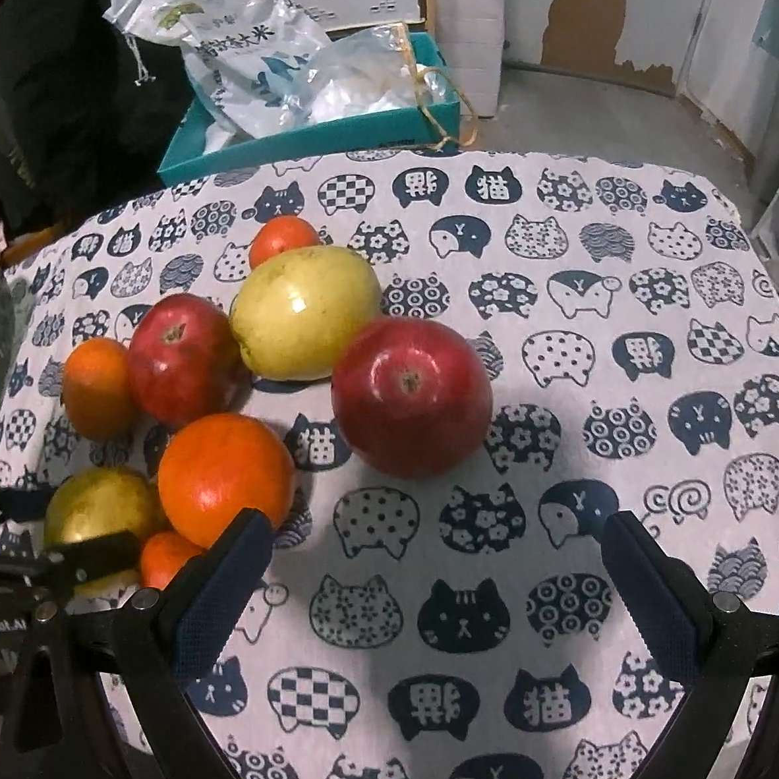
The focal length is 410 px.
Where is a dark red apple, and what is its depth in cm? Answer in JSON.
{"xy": [408, 384], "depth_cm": 15.4}
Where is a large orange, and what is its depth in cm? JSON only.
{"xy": [222, 464], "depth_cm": 14.9}
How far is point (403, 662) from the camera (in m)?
0.153
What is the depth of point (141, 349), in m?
0.164
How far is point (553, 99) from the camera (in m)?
1.001
